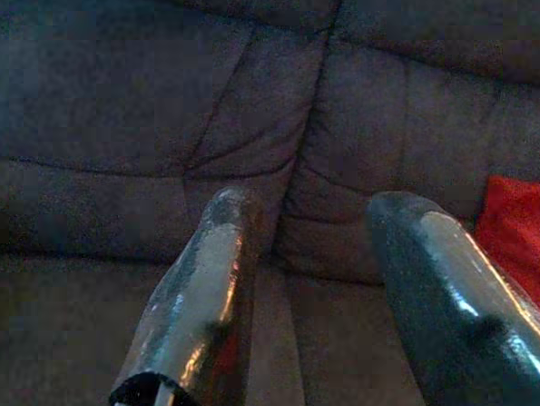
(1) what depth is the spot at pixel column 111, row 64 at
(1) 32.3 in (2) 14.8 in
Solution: 2
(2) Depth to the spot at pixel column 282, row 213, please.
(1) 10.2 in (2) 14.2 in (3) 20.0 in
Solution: 3
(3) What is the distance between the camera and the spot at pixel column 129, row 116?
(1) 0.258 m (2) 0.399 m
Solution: 2
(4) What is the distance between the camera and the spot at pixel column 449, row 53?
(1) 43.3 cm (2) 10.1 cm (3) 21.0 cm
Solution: 1
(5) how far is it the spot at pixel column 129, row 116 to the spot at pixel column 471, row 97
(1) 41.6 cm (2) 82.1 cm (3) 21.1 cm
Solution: 1
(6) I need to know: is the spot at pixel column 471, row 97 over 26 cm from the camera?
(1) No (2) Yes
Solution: 2
